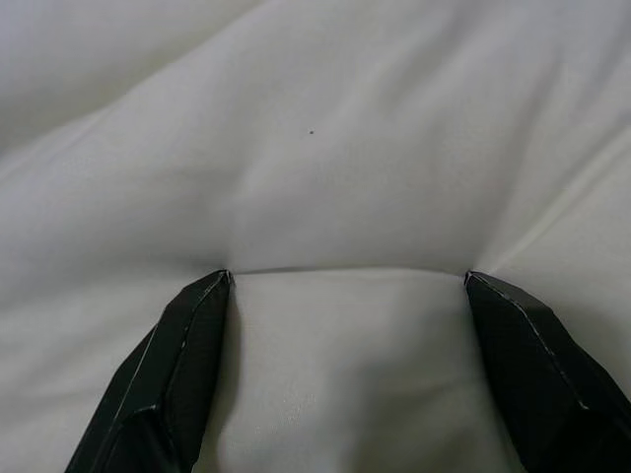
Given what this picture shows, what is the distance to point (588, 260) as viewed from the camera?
9.9cm

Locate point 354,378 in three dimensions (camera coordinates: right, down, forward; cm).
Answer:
(0.9, 3.1, 8.5)

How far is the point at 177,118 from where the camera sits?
3.75 inches

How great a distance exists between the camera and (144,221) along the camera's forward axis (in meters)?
0.095

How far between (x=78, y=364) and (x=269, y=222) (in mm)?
61

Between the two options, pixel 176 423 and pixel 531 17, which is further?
pixel 531 17

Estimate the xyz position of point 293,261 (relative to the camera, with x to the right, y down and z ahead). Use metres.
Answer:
(-0.006, 0.008, 0.103)

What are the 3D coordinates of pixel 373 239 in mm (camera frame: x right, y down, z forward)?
(15, 2, 100)

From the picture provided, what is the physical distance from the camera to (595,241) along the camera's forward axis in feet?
0.323

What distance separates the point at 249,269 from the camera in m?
0.105

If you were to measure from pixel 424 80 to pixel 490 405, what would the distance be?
7.9cm

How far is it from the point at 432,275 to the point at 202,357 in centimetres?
6.0

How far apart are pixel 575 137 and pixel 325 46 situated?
2.66 inches

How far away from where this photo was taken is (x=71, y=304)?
0.100 m

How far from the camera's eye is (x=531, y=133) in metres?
0.102

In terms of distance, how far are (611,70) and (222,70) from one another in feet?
0.322

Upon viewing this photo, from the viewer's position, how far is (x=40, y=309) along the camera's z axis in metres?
0.100

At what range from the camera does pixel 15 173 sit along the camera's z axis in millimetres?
102

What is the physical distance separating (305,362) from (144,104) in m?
0.074

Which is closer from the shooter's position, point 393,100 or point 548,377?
point 548,377

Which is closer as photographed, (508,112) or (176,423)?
(176,423)
